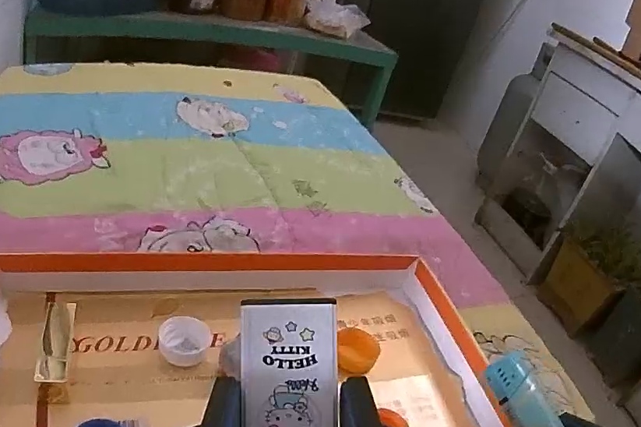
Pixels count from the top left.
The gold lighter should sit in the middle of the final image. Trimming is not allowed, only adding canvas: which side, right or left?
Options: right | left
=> left
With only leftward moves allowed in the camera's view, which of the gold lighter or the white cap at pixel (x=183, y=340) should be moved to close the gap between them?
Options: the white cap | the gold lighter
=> the white cap
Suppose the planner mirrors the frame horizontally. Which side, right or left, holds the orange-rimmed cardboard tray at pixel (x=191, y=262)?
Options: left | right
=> right
